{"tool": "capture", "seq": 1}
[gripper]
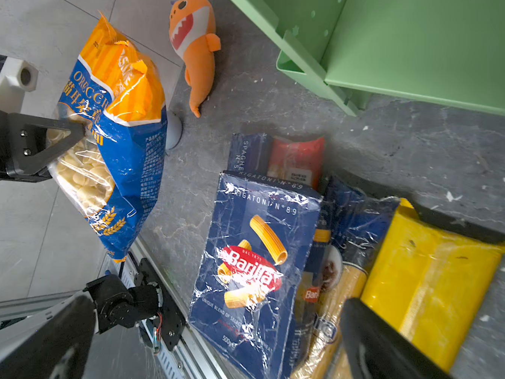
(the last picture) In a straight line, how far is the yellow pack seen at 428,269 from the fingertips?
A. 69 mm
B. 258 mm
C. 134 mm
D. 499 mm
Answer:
B. 258 mm
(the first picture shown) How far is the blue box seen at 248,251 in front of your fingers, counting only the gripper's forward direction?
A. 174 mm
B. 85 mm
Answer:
A. 174 mm
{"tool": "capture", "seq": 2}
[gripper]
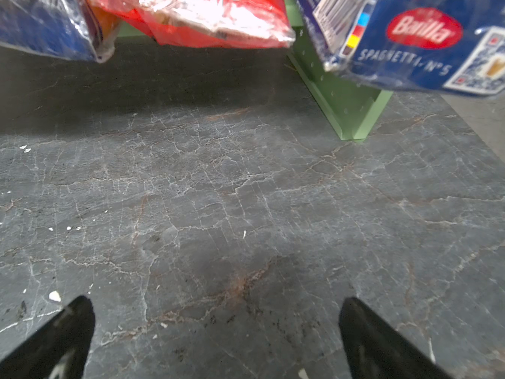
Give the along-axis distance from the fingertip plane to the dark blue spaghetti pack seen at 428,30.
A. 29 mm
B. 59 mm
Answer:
A. 29 mm
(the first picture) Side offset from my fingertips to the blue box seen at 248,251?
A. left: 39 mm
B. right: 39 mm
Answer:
B. right: 39 mm
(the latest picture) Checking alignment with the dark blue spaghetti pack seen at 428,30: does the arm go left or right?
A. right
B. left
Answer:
A. right
